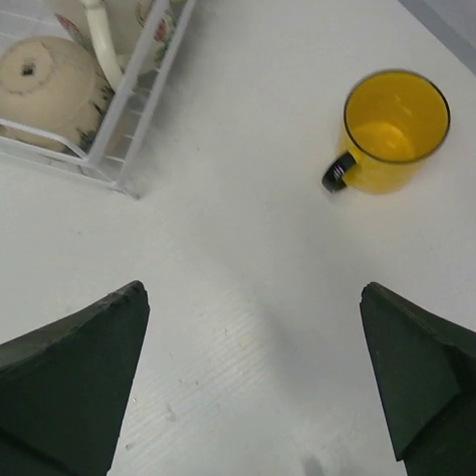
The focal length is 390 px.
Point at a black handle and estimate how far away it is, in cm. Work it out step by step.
Pixel: (333, 183)
Edges: (327, 189), (353, 157)
Span in the image = sqrt((353 - 327)^2 + (189 - 157)^2) = 41 px
Actual span: about 3.7 cm
Depth = focal length * actual span / span in the image = 390 * 3.7 / 41 = 35.2 cm
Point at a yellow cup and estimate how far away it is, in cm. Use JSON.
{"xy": [396, 112], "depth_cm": 38.6}
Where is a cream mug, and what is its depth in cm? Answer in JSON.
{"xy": [48, 85], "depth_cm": 30.5}
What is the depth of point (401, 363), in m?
0.11
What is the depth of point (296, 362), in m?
0.37
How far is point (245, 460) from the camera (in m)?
0.36
